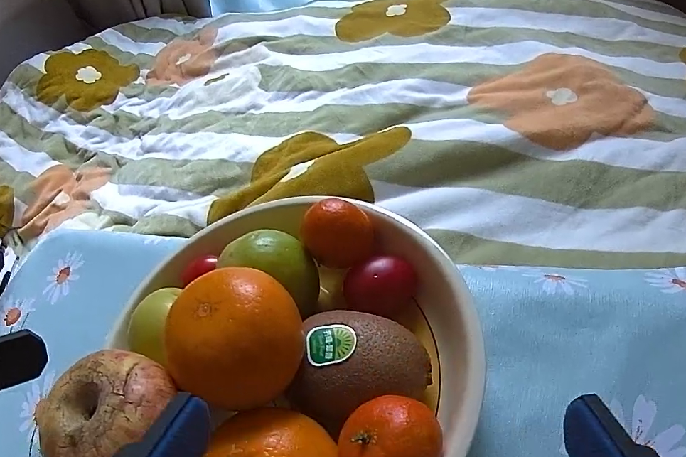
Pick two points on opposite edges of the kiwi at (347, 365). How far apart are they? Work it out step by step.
Physical size ≈ 5.7 cm
Opposite edges: (287, 394), (414, 335)
Size in the image = √((414 − 287)² + (394 − 335)²) = 140 px
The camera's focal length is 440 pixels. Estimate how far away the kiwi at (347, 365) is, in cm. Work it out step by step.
Depth = focal length × physical size ÷ size in the image = 440 × 5.7 ÷ 140 = 17.9 cm
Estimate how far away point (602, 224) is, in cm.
45.2
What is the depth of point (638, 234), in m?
0.429
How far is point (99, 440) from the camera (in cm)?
11.9
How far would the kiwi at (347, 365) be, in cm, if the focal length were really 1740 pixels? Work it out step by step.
Depth = focal length × physical size ÷ size in the image = 1740 × 5.7 ÷ 140 = 70.8 cm
